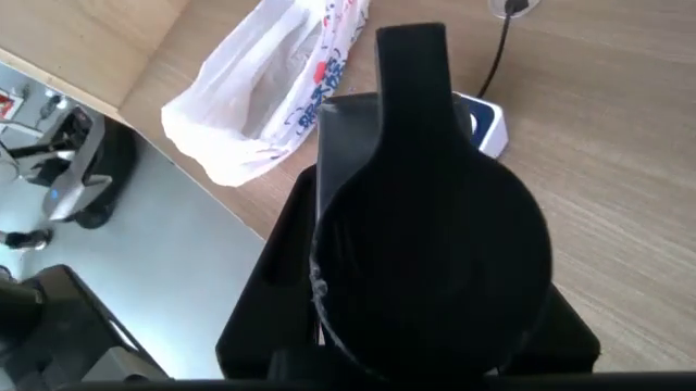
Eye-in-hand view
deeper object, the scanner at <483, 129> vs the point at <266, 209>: point at <266, 209>
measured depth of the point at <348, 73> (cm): 47.7
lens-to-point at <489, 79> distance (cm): 38.9
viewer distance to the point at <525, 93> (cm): 37.0
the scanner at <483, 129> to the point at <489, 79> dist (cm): 10.1
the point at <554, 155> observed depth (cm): 34.0
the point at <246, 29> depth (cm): 53.3
